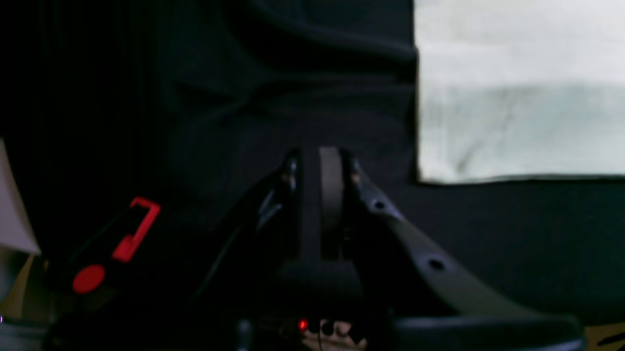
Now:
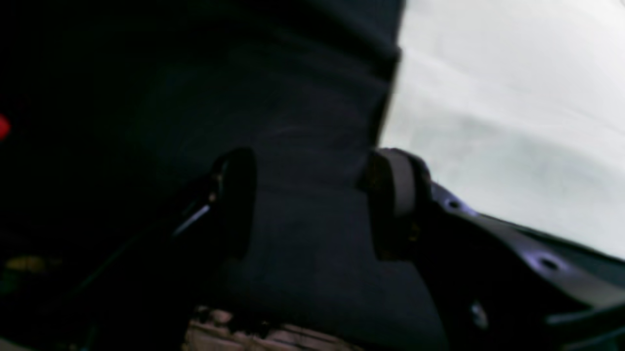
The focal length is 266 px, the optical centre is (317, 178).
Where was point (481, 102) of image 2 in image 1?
[514, 67]
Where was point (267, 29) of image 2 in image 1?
[303, 80]
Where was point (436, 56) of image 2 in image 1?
[455, 42]
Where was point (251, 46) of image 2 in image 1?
[295, 97]
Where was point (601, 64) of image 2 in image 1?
out of view
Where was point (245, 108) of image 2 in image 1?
[303, 147]
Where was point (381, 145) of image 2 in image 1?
[420, 142]
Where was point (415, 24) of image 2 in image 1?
[427, 20]
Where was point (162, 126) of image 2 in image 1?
[252, 177]
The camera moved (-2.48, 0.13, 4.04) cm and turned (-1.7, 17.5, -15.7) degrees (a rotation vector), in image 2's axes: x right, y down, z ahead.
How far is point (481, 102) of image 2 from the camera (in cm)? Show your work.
In image 1: (514, 67)
Lens distortion: small
Corrected for the turn = (514, 67) rotated by (1.7, -17.5, 15.7) degrees = (429, 115)
Disparity in x = 429 - 481 = -52 px
Pixels from centre = 429 - 317 = 112 px
Depth = (focal length · move right - pixels from centre · move ahead) / disparity = (266 · (-2.48) - 112 · 4.04) / (-52) = (-659.68 - 452.48) / (-52) = -1112.16 / (-52) = 21.4 cm
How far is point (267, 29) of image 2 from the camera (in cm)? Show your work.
In image 1: (303, 80)
Lens distortion: small
Corrected for the turn = (303, 80) rotated by (1.7, -17.5, 15.7) degrees = (249, 54)
Disparity in y = 54 - 29 = 25 px
Pixels from centre = 54 - 178 = -124 px
Depth = (focal length · move down - pixels from centre · move ahead) / disparity = (266 · 0.13 - (-124) · 4.04) / 25 = (34.58 - (-500.96)) / 25 = 535.54 / 25 = 21.4 cm
